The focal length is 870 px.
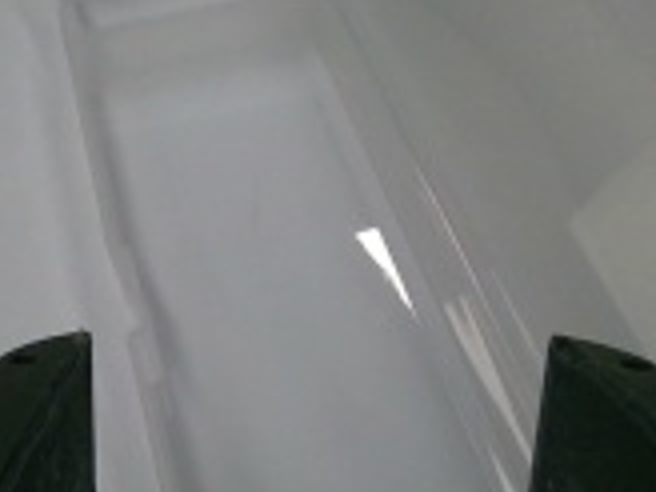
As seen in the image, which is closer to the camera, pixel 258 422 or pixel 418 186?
pixel 258 422

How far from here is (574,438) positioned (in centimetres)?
9.3

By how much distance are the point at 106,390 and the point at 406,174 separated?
0.307 ft

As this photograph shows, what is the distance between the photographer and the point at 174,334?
0.636ft

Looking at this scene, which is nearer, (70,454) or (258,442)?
(70,454)

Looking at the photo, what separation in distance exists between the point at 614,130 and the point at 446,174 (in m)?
0.067

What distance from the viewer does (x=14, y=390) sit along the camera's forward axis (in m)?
0.083

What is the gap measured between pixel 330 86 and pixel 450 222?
57 mm

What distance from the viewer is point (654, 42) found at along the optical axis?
0.510 feet

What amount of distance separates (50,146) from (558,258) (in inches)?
5.20

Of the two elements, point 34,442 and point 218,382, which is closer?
point 34,442

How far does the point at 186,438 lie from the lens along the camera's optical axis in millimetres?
177

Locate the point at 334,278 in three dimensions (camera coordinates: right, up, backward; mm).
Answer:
(1, -8, -205)

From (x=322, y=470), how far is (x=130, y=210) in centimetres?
8.4

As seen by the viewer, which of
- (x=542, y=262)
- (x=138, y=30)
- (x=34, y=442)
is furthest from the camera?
(x=138, y=30)

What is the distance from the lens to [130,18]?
263mm

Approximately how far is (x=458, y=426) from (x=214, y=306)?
0.199 feet

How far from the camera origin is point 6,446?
2.85 inches

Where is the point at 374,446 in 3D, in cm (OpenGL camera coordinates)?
(0.9, -4.1, -17.8)

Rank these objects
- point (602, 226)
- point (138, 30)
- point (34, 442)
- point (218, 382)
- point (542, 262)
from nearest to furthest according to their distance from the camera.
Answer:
point (34, 442) → point (602, 226) → point (218, 382) → point (542, 262) → point (138, 30)

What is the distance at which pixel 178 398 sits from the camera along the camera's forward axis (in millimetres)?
184

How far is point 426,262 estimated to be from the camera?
209mm

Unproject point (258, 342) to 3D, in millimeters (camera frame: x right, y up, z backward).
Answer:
(-16, -22, -193)
